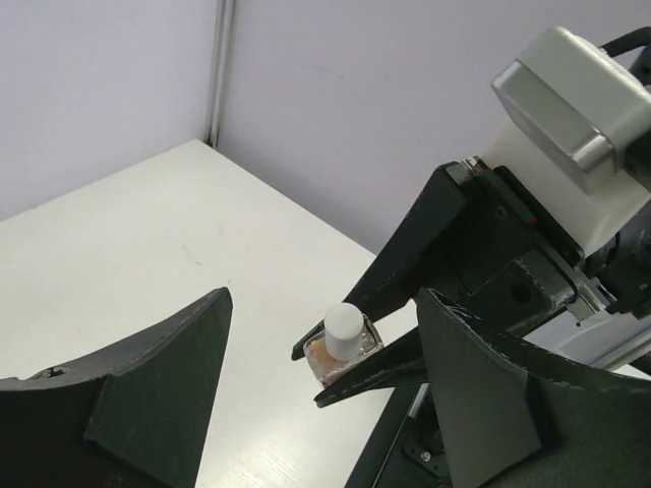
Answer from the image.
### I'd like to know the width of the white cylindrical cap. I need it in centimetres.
1.5 cm

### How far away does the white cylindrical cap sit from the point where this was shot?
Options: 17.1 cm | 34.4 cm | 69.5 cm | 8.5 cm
17.1 cm

